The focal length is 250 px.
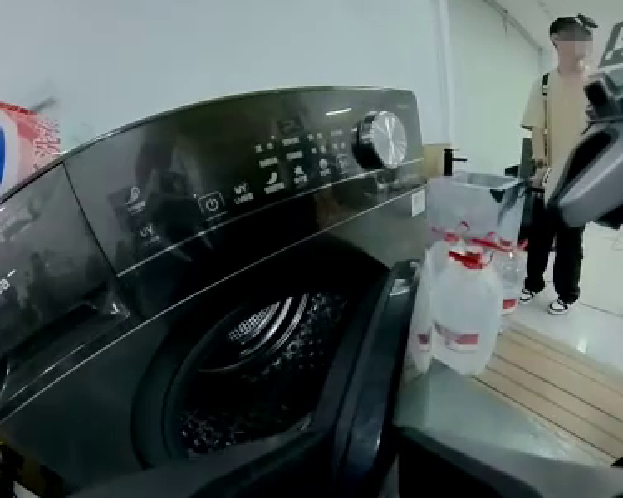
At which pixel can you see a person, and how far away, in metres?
[557, 168], 0.155 metres

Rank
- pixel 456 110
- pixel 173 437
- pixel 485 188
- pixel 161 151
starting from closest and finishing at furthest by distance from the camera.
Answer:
pixel 161 151, pixel 173 437, pixel 485 188, pixel 456 110

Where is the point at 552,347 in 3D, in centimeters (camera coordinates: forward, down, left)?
(85.5, 44.4, -123.1)

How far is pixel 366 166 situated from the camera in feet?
0.929

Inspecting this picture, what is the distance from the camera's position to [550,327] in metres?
1.018

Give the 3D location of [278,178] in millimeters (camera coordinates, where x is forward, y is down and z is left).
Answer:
(229, -63, 30)

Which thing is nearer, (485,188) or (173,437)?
(173,437)

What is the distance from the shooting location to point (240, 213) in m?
0.215

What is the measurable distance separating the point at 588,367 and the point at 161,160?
5.259 feet

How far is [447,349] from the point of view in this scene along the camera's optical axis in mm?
799

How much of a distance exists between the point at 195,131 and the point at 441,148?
1703 mm

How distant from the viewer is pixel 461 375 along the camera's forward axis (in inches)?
30.63

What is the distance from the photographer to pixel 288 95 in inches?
8.66

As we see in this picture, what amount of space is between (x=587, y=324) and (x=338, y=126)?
1.934 metres

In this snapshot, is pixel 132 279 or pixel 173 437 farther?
pixel 173 437

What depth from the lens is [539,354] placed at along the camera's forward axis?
0.835 meters

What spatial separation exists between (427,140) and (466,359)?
1.339 m

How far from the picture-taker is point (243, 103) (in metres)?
0.201
